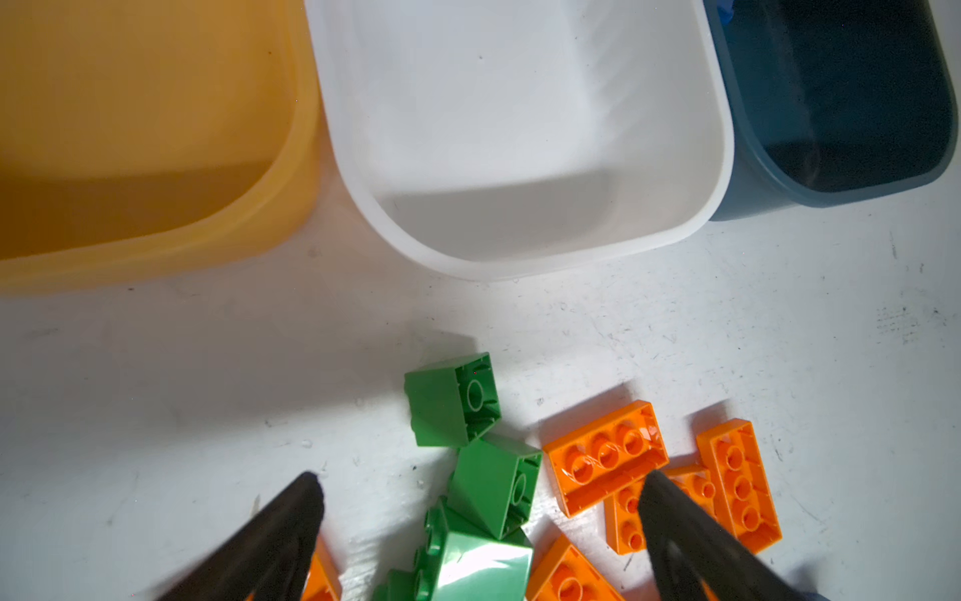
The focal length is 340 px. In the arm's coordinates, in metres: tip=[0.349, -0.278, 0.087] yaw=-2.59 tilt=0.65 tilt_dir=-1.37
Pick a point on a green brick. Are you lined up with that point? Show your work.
Green brick: at (452, 391)
Where the gripper would land if lowered straight down: (445, 438)
Gap right in the image ~ 0.002 m
Gap up in the image ~ 0.019 m
Image right, in the arm's axes = (cos(yaw), sin(yaw)) = (cos(-2.59), sin(-2.59)) = (-0.852, -0.524)
Image up, in the arm's axes = (-sin(yaw), cos(yaw)) = (0.524, -0.852)
Move = gap right * image right + gap up * image up = 0.002 * (-0.852, -0.524) + 0.019 * (0.524, -0.852) = (0.008, -0.017) m
Target = tip + move = (0.349, -0.278) + (0.008, -0.017) = (0.357, -0.295) m
Distance to move = sqrt(0.008**2 + (-0.017)**2) = 0.019 m
Lined up (within 0.02 m)? 0.019 < 0.02, so yes
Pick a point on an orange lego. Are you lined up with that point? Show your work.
Orange lego: at (608, 454)
Where the gripper would land if lowered straight down: (445, 438)
Gap right in the image ~ 0.092 m
Gap up in the image ~ -0.019 m
Image right, in the arm's axes = (cos(yaw), sin(yaw)) = (cos(-2.59), sin(-2.59)) = (-0.852, -0.524)
Image up, in the arm's axes = (-sin(yaw), cos(yaw)) = (0.524, -0.852)
Move = gap right * image right + gap up * image up = 0.092 * (-0.852, -0.524) + (-0.019) * (0.524, -0.852) = (-0.088, -0.032) m
Target = tip + move = (0.349, -0.278) + (-0.088, -0.032) = (0.261, -0.310) m
Distance to move = sqrt((-0.088)**2 + (-0.032)**2) = 0.094 m
Lined up (within 0.02 m)? 0.094 >= 0.02, so no
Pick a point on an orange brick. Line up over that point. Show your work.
Orange brick: at (565, 579)
Where the gripper would land if lowered straight down: (445, 438)
Gap right in the image ~ 0.061 m
Gap up in the image ~ -0.068 m
Image right, in the arm's axes = (cos(yaw), sin(yaw)) = (cos(-2.59), sin(-2.59)) = (-0.852, -0.524)
Image up, in the arm's axes = (-sin(yaw), cos(yaw)) = (0.524, -0.852)
Move = gap right * image right + gap up * image up = 0.061 * (-0.852, -0.524) + (-0.068) * (0.524, -0.852) = (-0.088, 0.026) m
Target = tip + move = (0.349, -0.278) + (-0.088, 0.026) = (0.261, -0.252) m
Distance to move = sqrt((-0.088)**2 + 0.026**2) = 0.092 m
Lined up to begin with (within 0.02 m)? 0.092 >= 0.02, so no
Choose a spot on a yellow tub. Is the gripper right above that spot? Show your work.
Yellow tub: at (165, 132)
Where the gripper would land if lowered straight down: (445, 438)
Gap right in the image ~ -0.122 m
Gap up in the image ~ 0.123 m
Image right, in the arm's axes = (cos(yaw), sin(yaw)) = (cos(-2.59), sin(-2.59)) = (-0.852, -0.524)
Image up, in the arm's axes = (-sin(yaw), cos(yaw)) = (0.524, -0.852)
Move = gap right * image right + gap up * image up = -0.122 * (-0.852, -0.524) + 0.123 * (0.524, -0.852) = (0.168, -0.041) m
Target = tip + move = (0.349, -0.278) + (0.168, -0.041) = (0.517, -0.319) m
Distance to move = sqrt(0.168**2 + (-0.041)**2) = 0.173 m
Lined up (within 0.02 m)? 0.173 >= 0.02, so no
